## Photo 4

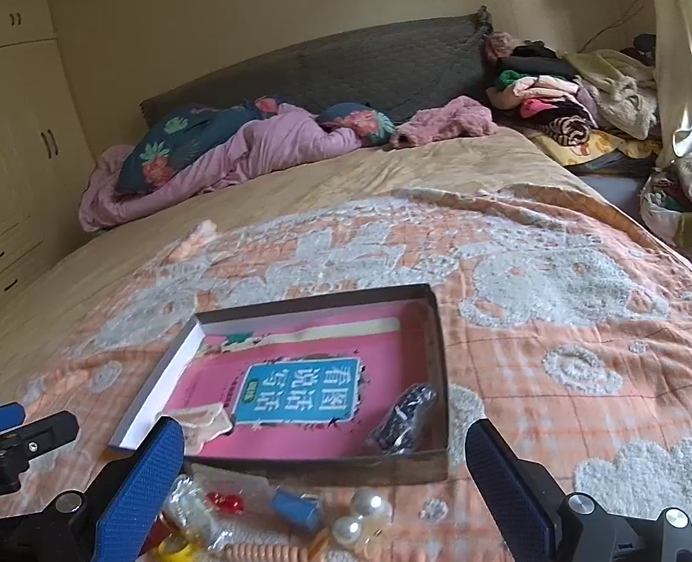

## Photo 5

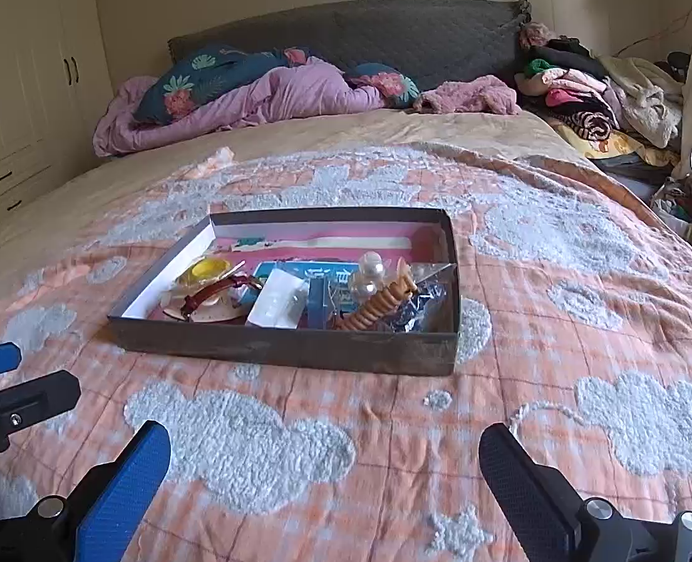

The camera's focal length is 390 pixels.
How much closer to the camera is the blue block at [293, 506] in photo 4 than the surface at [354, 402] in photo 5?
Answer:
4.3 cm.
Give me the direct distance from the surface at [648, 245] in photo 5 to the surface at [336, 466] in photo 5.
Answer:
48.3 cm.
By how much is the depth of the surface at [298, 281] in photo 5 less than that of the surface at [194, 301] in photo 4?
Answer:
23.8 cm.
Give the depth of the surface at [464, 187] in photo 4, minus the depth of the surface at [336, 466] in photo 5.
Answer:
61.8 cm.
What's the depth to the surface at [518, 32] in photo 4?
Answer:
165.8 cm.
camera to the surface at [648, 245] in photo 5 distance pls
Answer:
39.9 cm.
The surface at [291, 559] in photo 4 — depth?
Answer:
20.6 cm.
